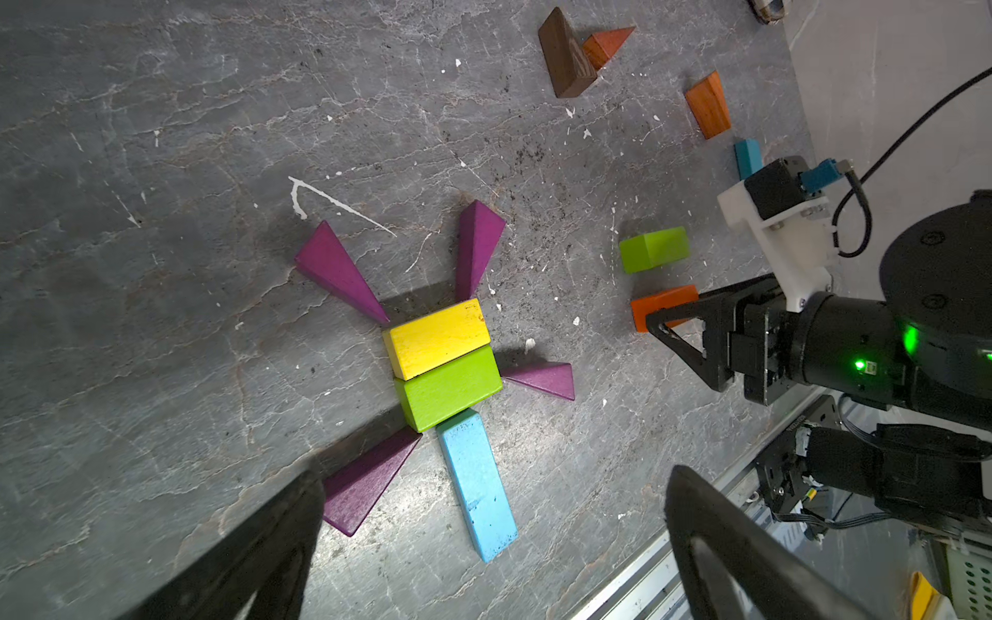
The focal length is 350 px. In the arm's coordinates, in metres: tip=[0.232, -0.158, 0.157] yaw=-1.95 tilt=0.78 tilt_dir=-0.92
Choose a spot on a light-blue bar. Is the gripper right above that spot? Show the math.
Light-blue bar: pixel (479, 484)
Going straight down, the gripper lands at: (393, 418)
Gap right in the image ≈ 0.055 m
Gap up in the image ≈ -0.041 m
Image right, in the arm's axes = (cos(yaw), sin(yaw)) = (cos(-1.95), sin(-1.95)) = (-0.370, -0.929)
Image up, in the arm's axes = (-sin(yaw), cos(yaw)) = (0.929, -0.370)
Move = gap right × image right + gap up × image up = 0.055 × (-0.370, -0.929) + (-0.041) × (0.929, -0.370) = (-0.058, -0.036) m
Target = tip + move = (0.232, -0.158) + (-0.058, -0.036) = (0.174, -0.194) m
Distance to move = √((-0.058)² + (-0.036)²) = 0.068 m
Lined up (within 0.02 m)? 0.068 ≥ 0.02, so no
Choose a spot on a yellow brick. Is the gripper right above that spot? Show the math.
Yellow brick: pixel (437, 339)
Going straight down, the gripper lands at: (393, 418)
Gap right in the image ≈ 0.018 m
Gap up in the image ≈ 0.046 m
Image right, in the arm's axes = (cos(yaw), sin(yaw)) = (cos(-1.95), sin(-1.95)) = (-0.370, -0.929)
Image up, in the arm's axes = (-sin(yaw), cos(yaw)) = (0.929, -0.370)
Move = gap right × image right + gap up × image up = 0.018 × (-0.370, -0.929) + 0.046 × (0.929, -0.370) = (0.036, -0.034) m
Target = tip + move = (0.232, -0.158) + (0.036, -0.034) = (0.268, -0.192) m
Distance to move = √(0.036² + (-0.034)²) = 0.050 m
Lined up (within 0.02 m)? 0.050 ≥ 0.02, so no
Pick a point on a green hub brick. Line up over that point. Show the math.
Green hub brick: pixel (450, 388)
Going straight down, the gripper lands at: (393, 418)
Gap right in the image ≈ 0.027 m
Gap up in the image ≈ 0.018 m
Image right, in the arm's axes = (cos(yaw), sin(yaw)) = (cos(-1.95), sin(-1.95)) = (-0.370, -0.929)
Image up, in the arm's axes = (-sin(yaw), cos(yaw)) = (0.929, -0.370)
Move = gap right × image right + gap up × image up = 0.027 × (-0.370, -0.929) + 0.018 × (0.929, -0.370) = (0.007, -0.032) m
Target = tip + move = (0.232, -0.158) + (0.007, -0.032) = (0.239, -0.190) m
Distance to move = √(0.007² + (-0.032)²) = 0.033 m
Lined up to begin with (within 0.02 m)? 0.033 ≥ 0.02, so no
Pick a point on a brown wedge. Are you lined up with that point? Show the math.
Brown wedge: pixel (564, 52)
Going straight down, the gripper lands at: (393, 418)
Gap right in the image ≈ 0.123 m
Gap up in the image ≈ 0.277 m
Image right, in the arm's axes = (cos(yaw), sin(yaw)) = (cos(-1.95), sin(-1.95)) = (-0.370, -0.929)
Image up, in the arm's axes = (-sin(yaw), cos(yaw)) = (0.929, -0.370)
Move = gap right × image right + gap up × image up = 0.123 × (-0.370, -0.929) + 0.277 × (0.929, -0.370) = (0.212, -0.217) m
Target = tip + move = (0.232, -0.158) + (0.212, -0.217) = (0.444, -0.375) m
Distance to move = √(0.212² + (-0.217)²) = 0.303 m
Lined up (within 0.02 m)? 0.303 ≥ 0.02, so no
